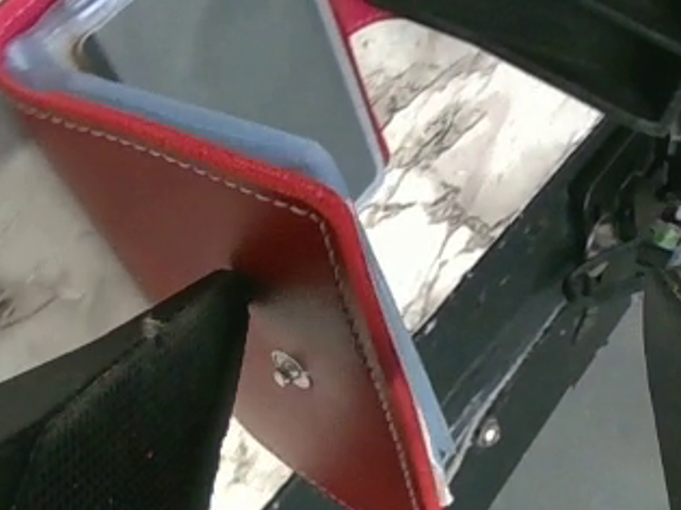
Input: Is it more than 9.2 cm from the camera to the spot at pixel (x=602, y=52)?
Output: yep
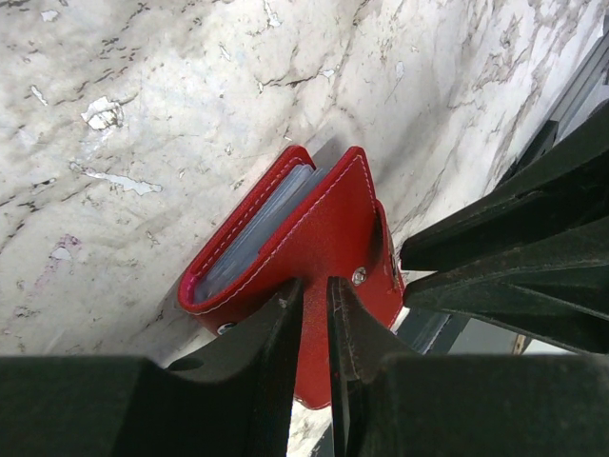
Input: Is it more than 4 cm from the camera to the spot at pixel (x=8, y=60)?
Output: yep
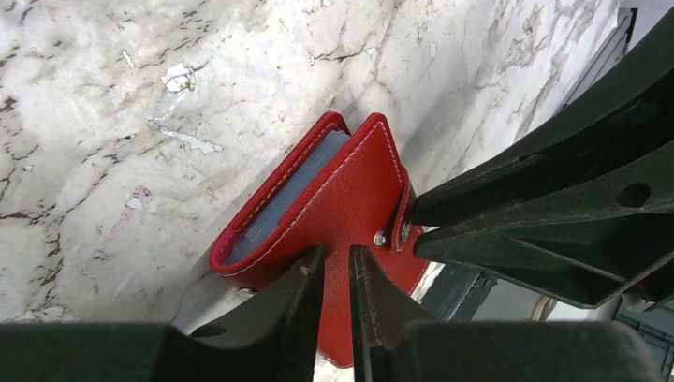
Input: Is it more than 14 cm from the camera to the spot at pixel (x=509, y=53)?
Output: yep
